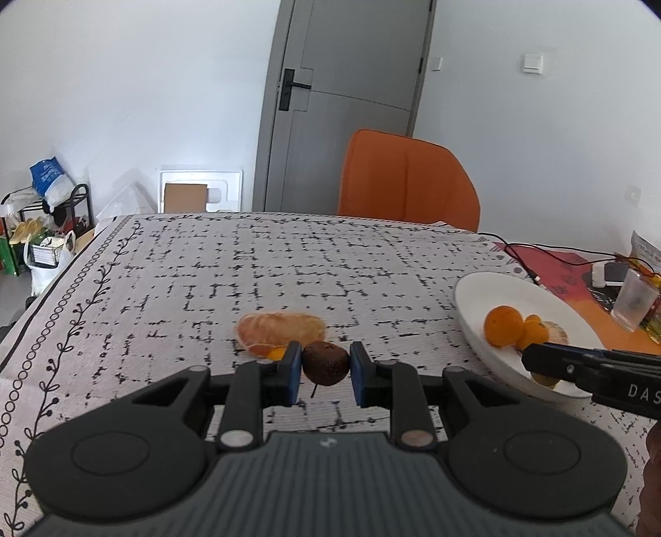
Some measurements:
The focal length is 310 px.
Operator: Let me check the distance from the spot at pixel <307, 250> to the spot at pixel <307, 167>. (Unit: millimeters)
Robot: 1366 mm
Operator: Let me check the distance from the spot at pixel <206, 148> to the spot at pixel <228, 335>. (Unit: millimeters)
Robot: 1520 mm
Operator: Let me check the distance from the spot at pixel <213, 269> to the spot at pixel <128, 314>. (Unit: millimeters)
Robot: 113 mm
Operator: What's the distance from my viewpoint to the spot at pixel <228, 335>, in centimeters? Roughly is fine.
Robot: 24 cm
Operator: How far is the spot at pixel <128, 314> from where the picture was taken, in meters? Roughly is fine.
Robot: 0.23 m
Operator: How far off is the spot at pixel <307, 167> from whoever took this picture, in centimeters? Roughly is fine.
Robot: 163 cm
